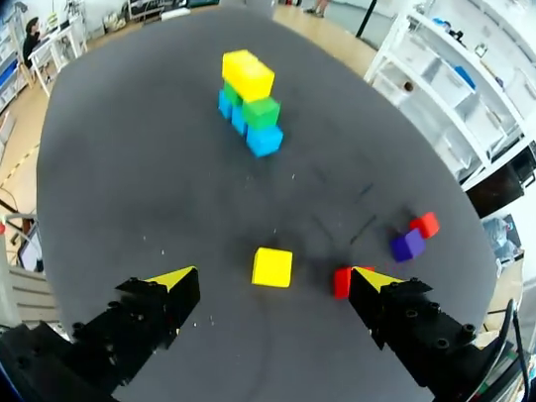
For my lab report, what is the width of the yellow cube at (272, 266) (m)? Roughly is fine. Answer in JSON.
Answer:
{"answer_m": 0.03}
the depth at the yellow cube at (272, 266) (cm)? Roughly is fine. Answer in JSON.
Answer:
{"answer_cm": 17}
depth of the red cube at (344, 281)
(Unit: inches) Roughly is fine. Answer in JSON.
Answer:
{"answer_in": 7}
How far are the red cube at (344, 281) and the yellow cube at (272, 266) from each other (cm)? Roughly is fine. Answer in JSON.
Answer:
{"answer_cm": 7}
